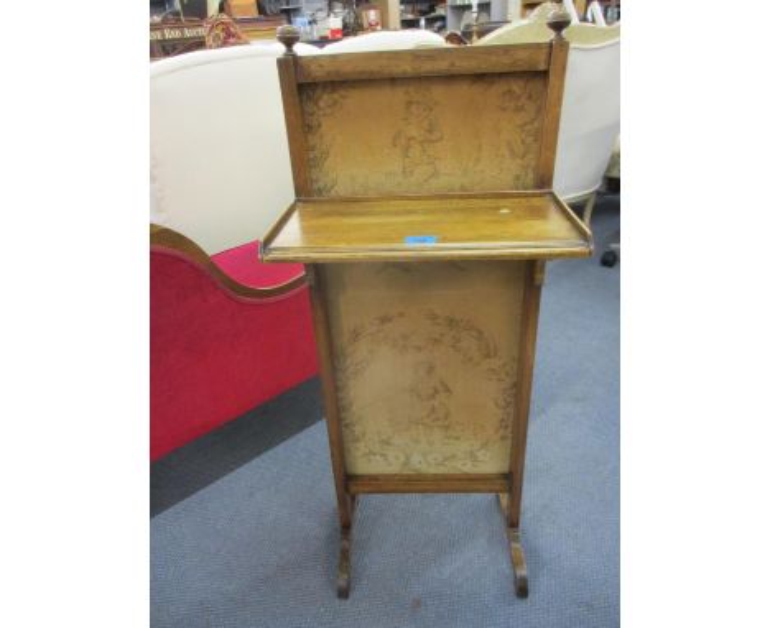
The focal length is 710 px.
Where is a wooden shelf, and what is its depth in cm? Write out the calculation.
Position in the image: (426, 227)
Opposite edges: (265, 237), (584, 227)
Apparent size = √((584 - 265)² + (237 - 227)²) = 319 px
Real size ≈ 52.8 cm
Distance from the camera = focal length × real size / apparent size = 710 × 52.8 / 319 = 117.5 cm
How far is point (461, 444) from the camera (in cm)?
162.5
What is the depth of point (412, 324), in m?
1.451
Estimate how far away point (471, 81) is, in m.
1.225
